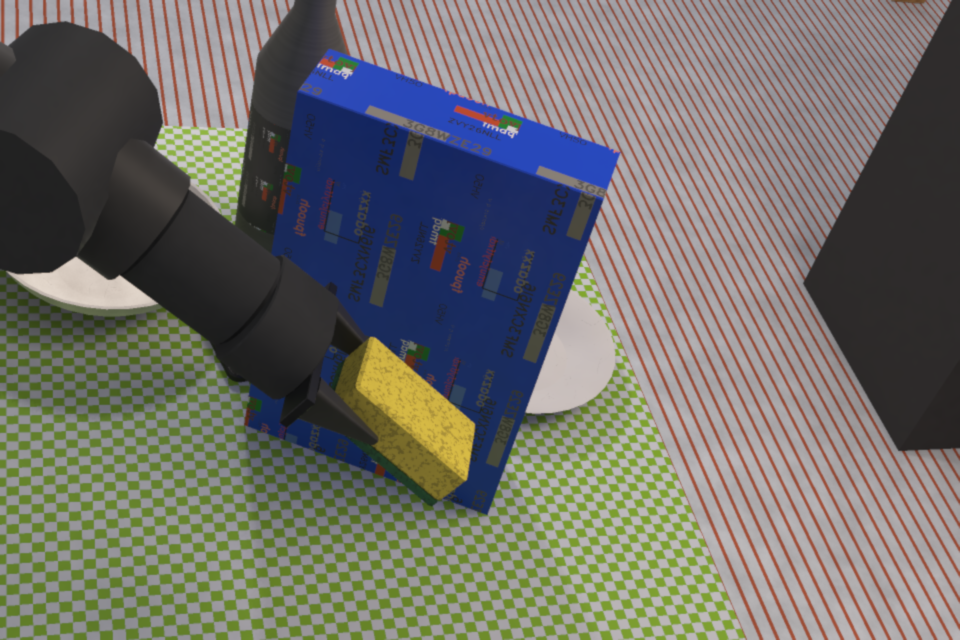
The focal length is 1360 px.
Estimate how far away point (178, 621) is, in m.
0.904
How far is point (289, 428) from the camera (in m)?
1.026
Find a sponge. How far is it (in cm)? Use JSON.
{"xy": [406, 422], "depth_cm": 78.2}
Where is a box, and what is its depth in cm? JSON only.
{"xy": [435, 244], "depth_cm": 87.5}
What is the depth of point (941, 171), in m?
2.124
